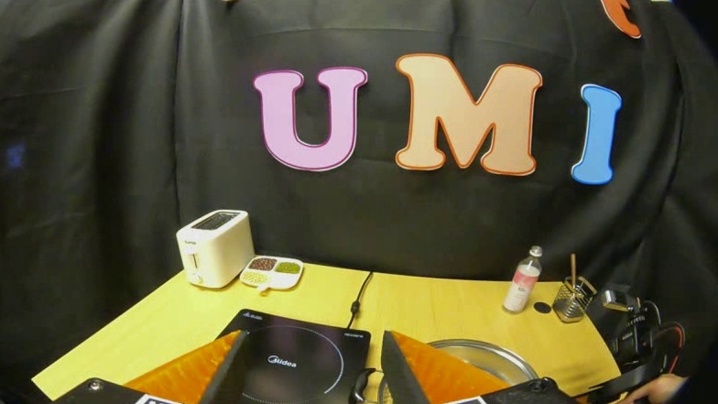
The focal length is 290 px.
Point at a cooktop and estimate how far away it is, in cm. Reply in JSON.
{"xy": [295, 386], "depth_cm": 34.5}
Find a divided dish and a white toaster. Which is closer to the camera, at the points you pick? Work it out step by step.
Divided dish: at (272, 272), depth ≈ 73.5 cm
White toaster: at (214, 246), depth ≈ 62.1 cm
Comparison: 62.1 < 73.5
Closer: white toaster
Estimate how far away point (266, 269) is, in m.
0.747
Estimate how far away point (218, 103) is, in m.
0.750
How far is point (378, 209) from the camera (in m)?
0.708
